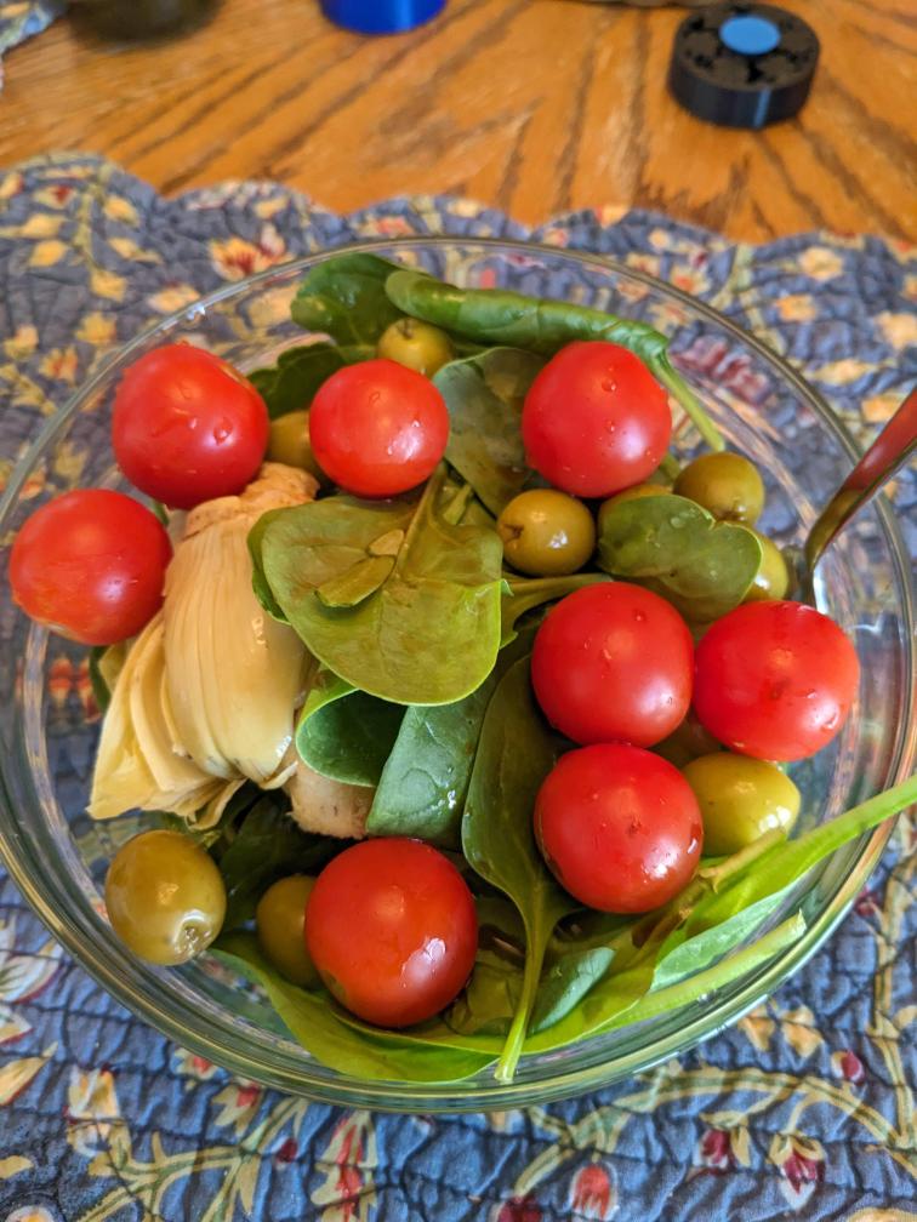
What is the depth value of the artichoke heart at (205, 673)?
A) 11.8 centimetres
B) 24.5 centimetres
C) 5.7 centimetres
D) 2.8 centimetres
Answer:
B
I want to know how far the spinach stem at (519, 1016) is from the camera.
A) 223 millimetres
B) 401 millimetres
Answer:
A
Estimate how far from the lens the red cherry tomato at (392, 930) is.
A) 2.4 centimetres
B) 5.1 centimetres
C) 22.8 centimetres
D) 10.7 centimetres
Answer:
C
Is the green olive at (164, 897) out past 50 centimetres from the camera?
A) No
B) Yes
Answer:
A
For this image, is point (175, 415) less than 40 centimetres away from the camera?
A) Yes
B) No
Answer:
A
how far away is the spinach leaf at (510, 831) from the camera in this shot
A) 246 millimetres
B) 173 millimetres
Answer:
A
